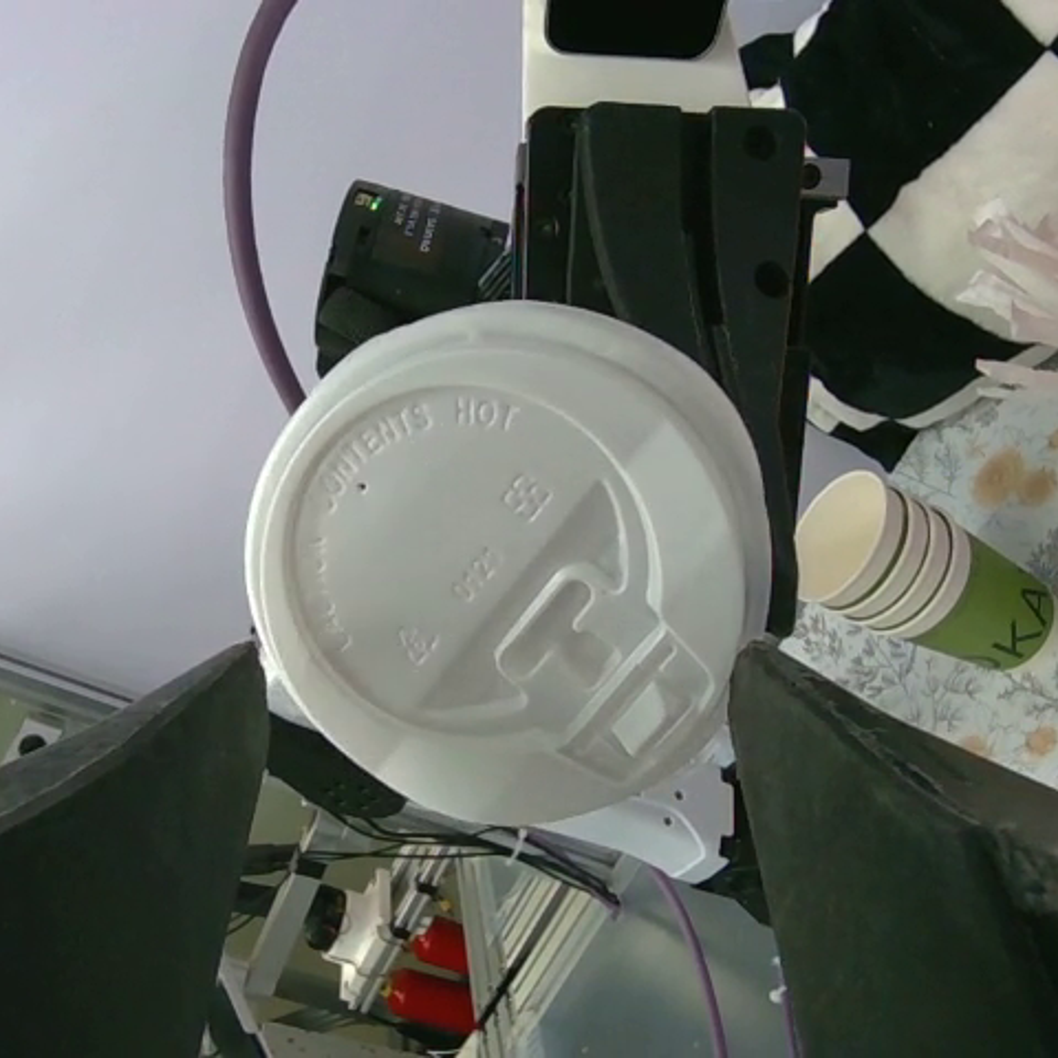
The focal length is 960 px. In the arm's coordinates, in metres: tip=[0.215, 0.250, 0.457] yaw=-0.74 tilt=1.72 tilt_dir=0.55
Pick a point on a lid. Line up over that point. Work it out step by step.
Lid: pixel (510, 549)
Going straight down, the gripper lands at: (497, 657)
Gap right in the picture ≈ 0.016 m
Gap up in the picture ≈ 0.003 m
Picture right, in the arm's axes = (cos(yaw), sin(yaw)) = (cos(-0.74), sin(-0.74)) = (0.738, -0.674)
Picture up, in the arm's axes = (-sin(yaw), cos(yaw)) = (0.674, 0.738)
Move = gap right · picture right + gap up · picture up = 0.016 · (0.738, -0.674) + 0.003 · (0.674, 0.738) = (0.014, -0.009) m
Target = tip + move = (0.215, 0.250) + (0.014, -0.009) = (0.229, 0.241) m
Length of the move = √(0.014² + (-0.009)²) = 0.017 m
Lined up before moving (within 0.02 m)? 0.017 < 0.02, so yes
